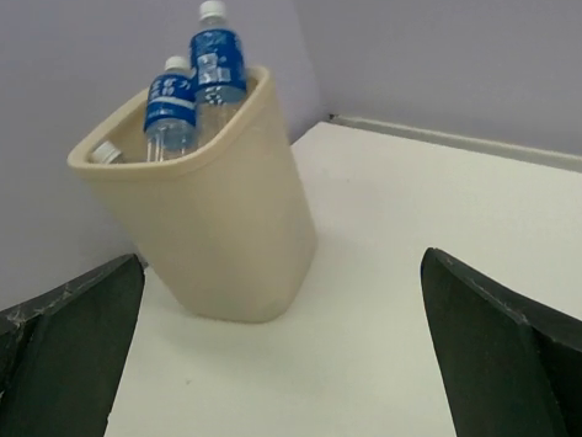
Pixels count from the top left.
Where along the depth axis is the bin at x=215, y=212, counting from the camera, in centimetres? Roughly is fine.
Approx. 47 cm.
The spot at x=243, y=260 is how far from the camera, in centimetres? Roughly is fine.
Approx. 52 cm.
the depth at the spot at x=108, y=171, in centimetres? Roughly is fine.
Approx. 46 cm.
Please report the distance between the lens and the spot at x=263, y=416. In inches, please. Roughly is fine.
Approx. 20 in.
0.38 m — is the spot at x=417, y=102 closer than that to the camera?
No.
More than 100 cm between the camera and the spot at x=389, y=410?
No.
